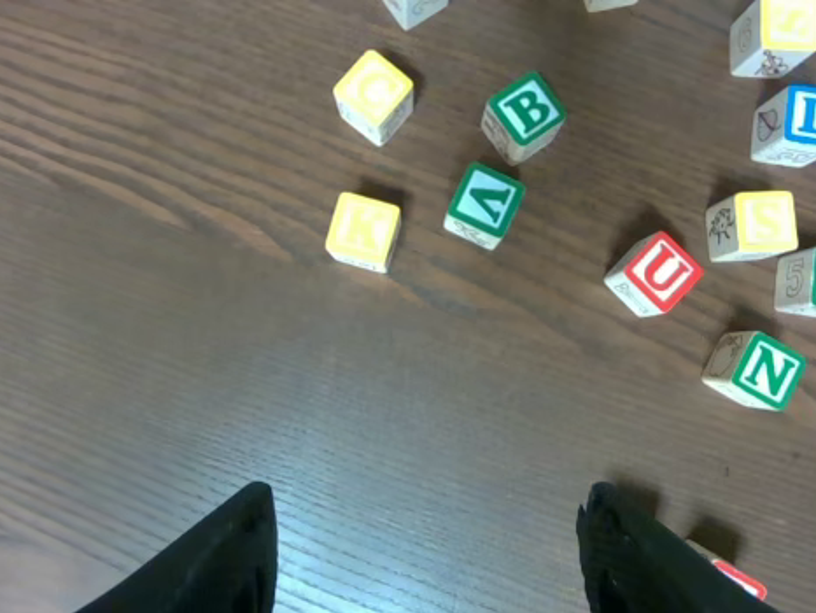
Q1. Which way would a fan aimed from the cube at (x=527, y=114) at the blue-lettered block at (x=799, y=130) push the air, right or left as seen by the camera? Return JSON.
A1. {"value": "right"}

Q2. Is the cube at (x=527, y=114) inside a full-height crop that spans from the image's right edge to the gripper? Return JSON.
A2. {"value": "yes"}

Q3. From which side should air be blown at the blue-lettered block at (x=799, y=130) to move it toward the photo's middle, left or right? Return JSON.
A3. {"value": "right"}

